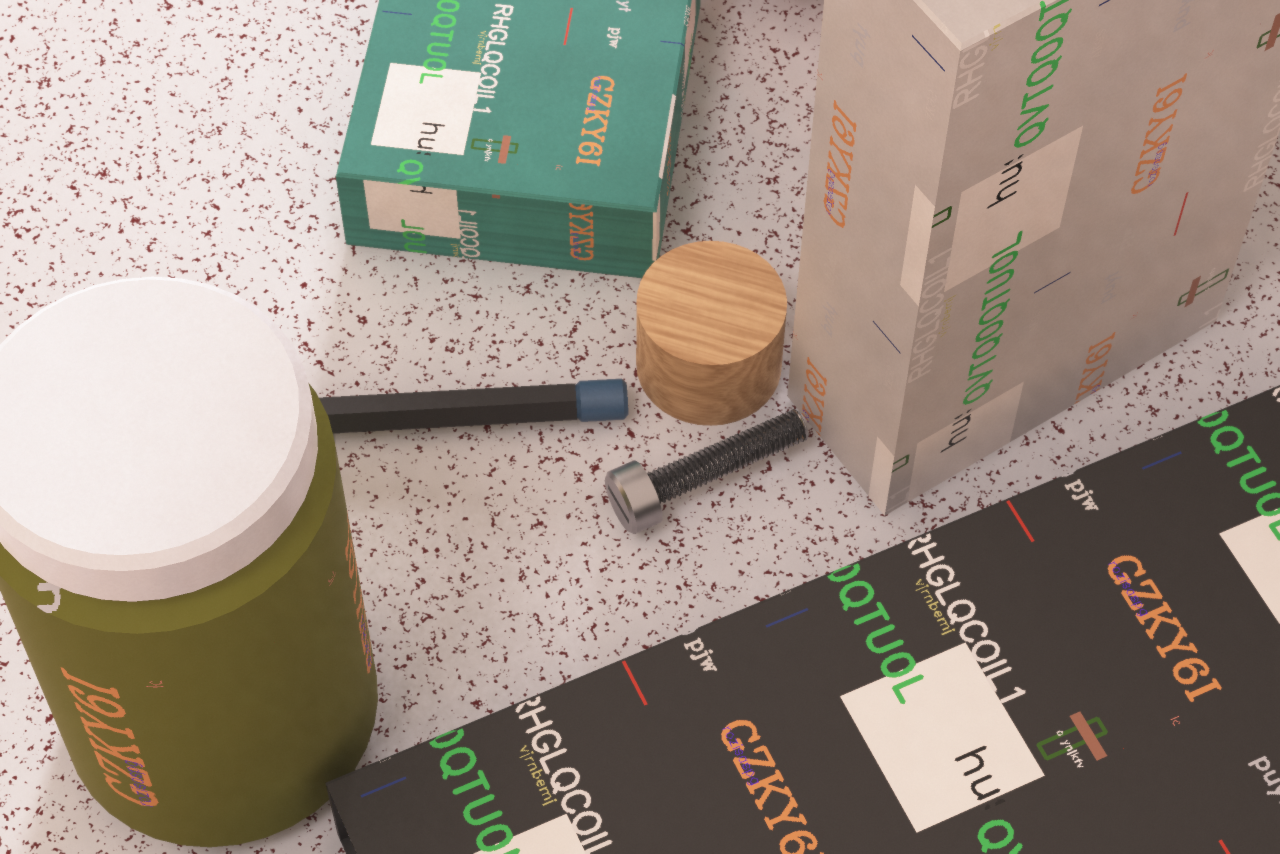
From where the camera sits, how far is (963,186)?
50.1 centimetres

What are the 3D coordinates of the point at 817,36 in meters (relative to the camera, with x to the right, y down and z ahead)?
(0.045, -0.099, 0.674)

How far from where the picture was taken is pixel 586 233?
62.1 centimetres

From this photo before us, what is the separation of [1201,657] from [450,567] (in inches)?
6.47

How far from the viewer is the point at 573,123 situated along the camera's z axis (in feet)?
2.04

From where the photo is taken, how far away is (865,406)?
1.895ft

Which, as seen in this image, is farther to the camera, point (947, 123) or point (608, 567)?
point (608, 567)

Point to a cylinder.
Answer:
(710,332)

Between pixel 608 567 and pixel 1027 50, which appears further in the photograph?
pixel 608 567

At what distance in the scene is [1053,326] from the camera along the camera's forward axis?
22.61 inches

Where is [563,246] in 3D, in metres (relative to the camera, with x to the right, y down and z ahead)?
(-0.018, -0.042, 0.626)

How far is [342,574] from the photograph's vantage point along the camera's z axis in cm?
50.6

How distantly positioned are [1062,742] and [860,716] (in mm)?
41

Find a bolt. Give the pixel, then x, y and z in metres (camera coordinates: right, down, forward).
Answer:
[695,469], at (0.012, 0.009, 0.594)

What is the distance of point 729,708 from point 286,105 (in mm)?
209

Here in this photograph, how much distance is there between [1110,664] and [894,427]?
6.8cm

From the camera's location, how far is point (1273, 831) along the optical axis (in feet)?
1.74

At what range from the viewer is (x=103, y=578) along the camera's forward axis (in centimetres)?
45.8

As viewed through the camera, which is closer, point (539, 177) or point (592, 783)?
point (592, 783)
